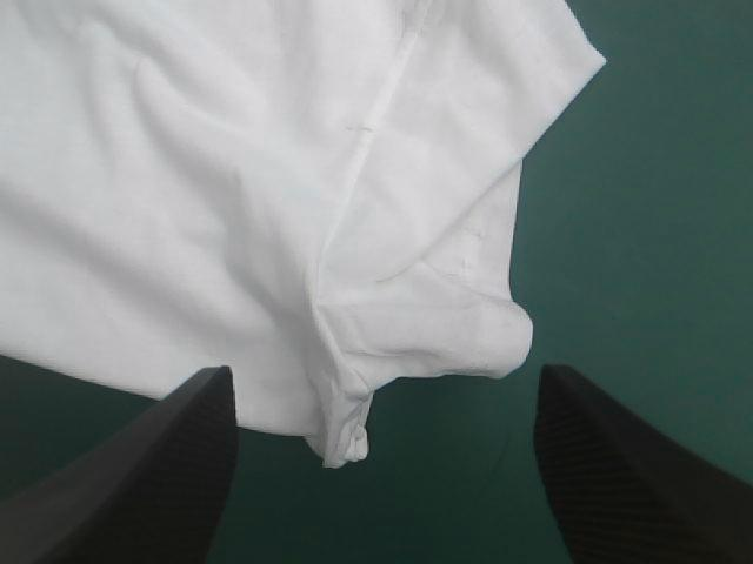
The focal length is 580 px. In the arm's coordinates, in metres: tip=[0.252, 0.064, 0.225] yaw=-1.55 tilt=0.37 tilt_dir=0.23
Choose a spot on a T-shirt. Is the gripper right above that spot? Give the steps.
T-shirt: pixel (265, 188)
Spot straight below the gripper: (400, 331)
Gap right in the image ≈ -0.061 m
Gap up in the image ≈ 0.060 m
Image right, in the arm's axes = (cos(yaw), sin(yaw)) = (cos(-1.55), sin(-1.55)) = (0.021, -1.000)
Image up, in the arm's axes = (-sin(yaw), cos(yaw)) = (1.000, 0.021)
Move = gap right * image right + gap up * image up = -0.061 * (0.021, -1.000) + 0.060 * (1.000, 0.021) = (0.059, 0.062) m
Goal = tip + move = (0.252, 0.064) + (0.059, 0.062) = (0.311, 0.126) m
Length of the move = sqrt(0.059^2 + 0.062^2) = 0.086 m
Lined up (within 0.02 m)? 0.086 >= 0.02, so no
